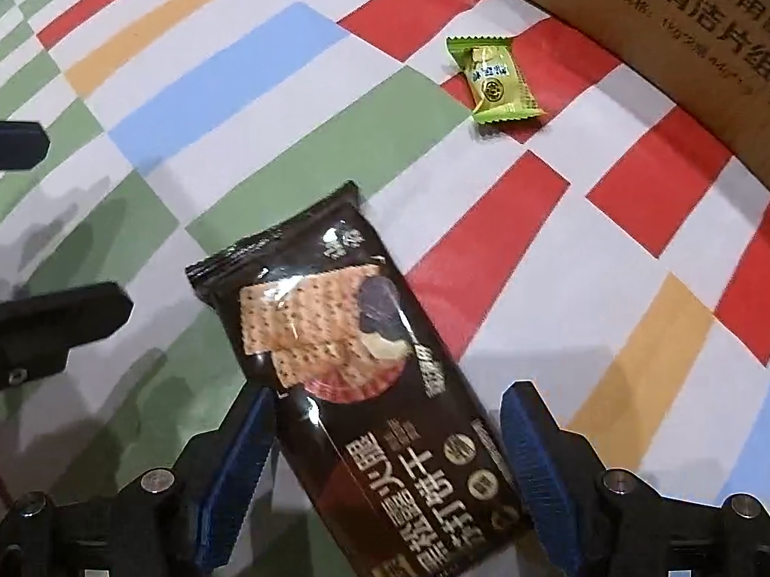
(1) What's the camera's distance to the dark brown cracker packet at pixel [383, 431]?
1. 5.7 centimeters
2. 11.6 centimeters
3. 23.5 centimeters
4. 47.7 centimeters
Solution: 2.
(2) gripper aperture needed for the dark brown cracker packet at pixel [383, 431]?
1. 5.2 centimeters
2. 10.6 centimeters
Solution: 1.
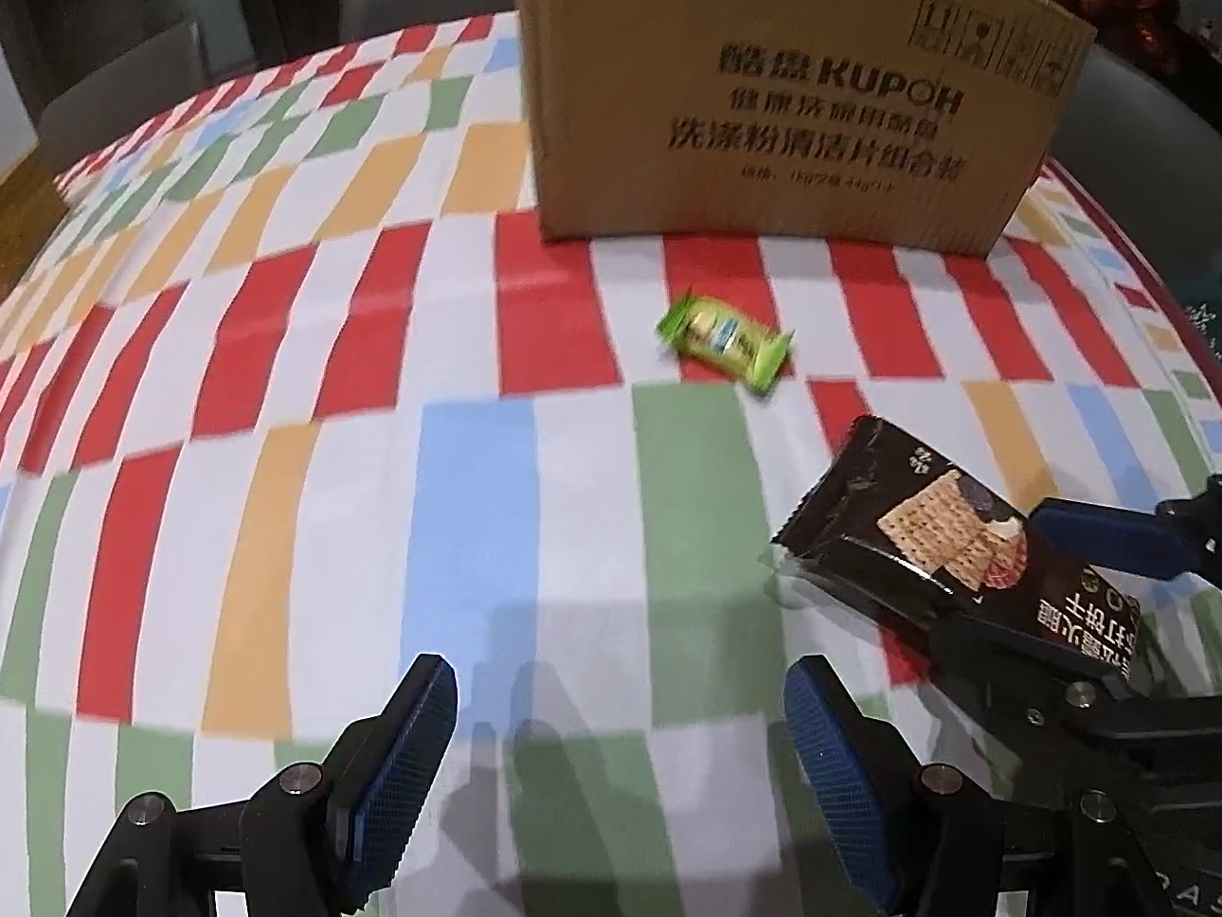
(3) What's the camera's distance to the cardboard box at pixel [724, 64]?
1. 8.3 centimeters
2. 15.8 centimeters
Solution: 2.
